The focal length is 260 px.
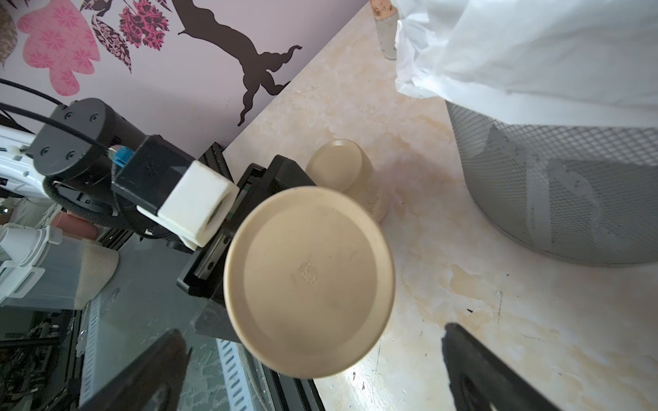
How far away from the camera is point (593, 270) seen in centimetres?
27.4

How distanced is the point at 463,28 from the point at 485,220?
281 mm

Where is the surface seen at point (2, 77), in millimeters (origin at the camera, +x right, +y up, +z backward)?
(-589, 215, -430)

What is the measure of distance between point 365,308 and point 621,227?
215mm

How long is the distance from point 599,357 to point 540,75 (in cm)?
27.8

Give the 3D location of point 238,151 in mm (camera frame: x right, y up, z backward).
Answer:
(-226, 124, -634)

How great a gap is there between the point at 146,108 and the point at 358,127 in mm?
490

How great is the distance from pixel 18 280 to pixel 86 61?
0.461 meters

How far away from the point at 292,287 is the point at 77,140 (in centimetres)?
17.8

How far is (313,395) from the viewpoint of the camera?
1.130 feet

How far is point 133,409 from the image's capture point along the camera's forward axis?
0.229 feet

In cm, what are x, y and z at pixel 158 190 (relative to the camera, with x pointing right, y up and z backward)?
(-7.9, 0.7, -11.8)

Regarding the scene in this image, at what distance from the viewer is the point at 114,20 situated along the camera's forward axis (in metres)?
0.462

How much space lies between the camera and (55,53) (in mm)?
448

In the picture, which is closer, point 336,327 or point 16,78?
point 336,327

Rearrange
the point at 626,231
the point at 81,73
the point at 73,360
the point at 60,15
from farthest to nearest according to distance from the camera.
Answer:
the point at 73,360
the point at 81,73
the point at 60,15
the point at 626,231

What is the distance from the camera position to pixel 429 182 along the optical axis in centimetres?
38.3

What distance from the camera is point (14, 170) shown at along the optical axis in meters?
0.274

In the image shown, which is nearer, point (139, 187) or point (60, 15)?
point (139, 187)

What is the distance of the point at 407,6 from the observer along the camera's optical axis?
0.404 feet

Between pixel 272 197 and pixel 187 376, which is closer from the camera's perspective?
pixel 272 197

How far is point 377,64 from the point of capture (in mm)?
526

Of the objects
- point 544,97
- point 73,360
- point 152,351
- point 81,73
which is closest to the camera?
point 152,351
